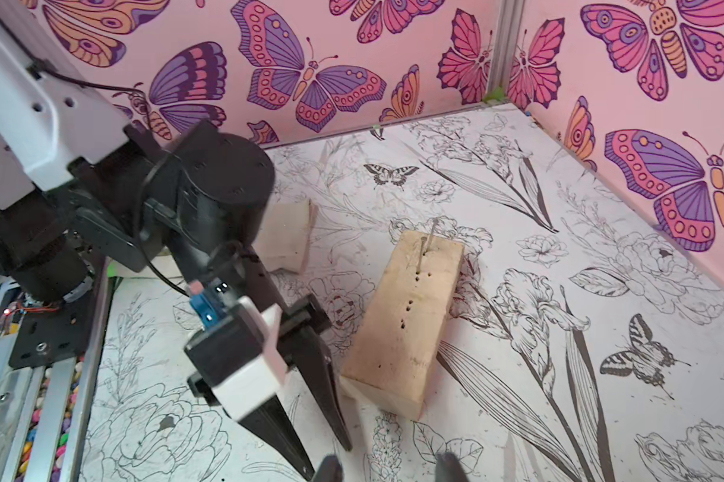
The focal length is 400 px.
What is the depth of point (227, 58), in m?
0.68
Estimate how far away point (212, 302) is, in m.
0.29
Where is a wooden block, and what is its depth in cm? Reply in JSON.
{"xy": [388, 362], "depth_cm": 38.3}
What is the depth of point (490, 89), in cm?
88.0
